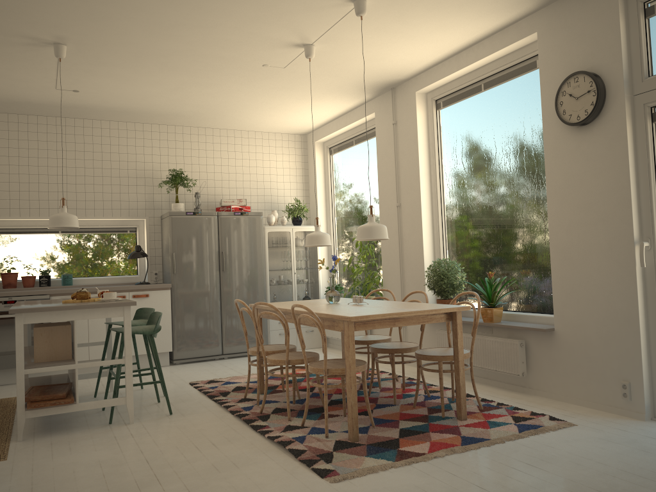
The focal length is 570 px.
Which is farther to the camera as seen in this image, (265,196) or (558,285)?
(265,196)

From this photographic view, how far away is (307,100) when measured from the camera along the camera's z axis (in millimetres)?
6316

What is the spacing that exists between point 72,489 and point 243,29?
331 centimetres

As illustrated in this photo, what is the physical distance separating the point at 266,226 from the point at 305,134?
5.20ft

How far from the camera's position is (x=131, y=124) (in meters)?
6.89

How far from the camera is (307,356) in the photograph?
13.3ft

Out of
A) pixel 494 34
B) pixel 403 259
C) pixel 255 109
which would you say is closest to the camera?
pixel 494 34

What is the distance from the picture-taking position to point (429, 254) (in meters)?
5.62

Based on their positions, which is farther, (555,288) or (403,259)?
(403,259)

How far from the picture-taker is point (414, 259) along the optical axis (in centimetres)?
572

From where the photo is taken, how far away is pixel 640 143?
3645 mm

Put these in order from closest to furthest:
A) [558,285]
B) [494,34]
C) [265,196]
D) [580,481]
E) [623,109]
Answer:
1. [580,481]
2. [623,109]
3. [558,285]
4. [494,34]
5. [265,196]

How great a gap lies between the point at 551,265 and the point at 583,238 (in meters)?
0.34

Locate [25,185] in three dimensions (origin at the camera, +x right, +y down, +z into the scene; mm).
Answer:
(-3374, -628, 6333)

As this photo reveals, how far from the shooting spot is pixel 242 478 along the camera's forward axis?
2884mm

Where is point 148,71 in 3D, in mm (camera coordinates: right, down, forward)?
(-1633, -1555, 5183)

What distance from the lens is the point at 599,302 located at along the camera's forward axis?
3842 mm

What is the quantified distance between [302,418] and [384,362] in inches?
30.6

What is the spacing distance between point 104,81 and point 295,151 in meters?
2.98

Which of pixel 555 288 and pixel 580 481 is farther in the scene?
pixel 555 288

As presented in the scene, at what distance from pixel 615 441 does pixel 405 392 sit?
1.73 metres

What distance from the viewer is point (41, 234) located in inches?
258

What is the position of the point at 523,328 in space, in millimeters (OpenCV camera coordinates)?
(1491, 661, 4341)
